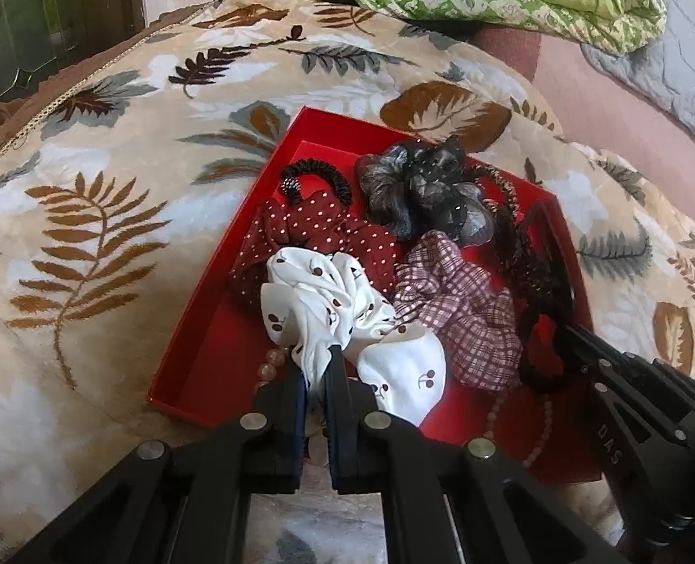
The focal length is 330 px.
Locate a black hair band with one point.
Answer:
(535, 339)

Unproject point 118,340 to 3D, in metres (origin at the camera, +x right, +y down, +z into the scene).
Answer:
(-0.117, 0.032, 0.141)

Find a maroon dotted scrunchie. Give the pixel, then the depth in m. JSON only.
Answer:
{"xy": [318, 236], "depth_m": 0.170}

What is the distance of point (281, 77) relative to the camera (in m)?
0.32

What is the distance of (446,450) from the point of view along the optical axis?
70mm

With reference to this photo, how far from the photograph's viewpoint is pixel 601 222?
0.31 m

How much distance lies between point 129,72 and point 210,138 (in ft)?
0.69

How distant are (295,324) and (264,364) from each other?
0.164ft

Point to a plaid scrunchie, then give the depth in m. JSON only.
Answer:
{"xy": [459, 300], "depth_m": 0.168}

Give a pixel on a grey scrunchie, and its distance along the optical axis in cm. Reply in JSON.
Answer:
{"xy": [421, 192], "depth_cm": 19.4}

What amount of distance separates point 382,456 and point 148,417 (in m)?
0.12

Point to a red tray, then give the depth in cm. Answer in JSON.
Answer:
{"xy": [209, 345], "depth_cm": 15.8}

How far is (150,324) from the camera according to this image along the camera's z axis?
15.3 centimetres

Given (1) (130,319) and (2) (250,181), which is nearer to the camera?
(1) (130,319)

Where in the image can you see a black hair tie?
[313,167]

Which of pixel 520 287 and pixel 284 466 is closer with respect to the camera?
pixel 284 466

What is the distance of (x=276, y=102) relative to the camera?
0.30 m

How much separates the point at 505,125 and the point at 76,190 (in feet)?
1.39

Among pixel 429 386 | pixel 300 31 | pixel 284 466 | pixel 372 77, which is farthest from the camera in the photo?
pixel 300 31

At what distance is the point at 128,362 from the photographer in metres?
0.14

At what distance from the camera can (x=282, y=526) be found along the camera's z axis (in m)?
0.12

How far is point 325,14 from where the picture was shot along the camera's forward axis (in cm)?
39.8

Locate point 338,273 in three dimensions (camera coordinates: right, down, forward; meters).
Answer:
(-0.004, -0.003, 0.140)
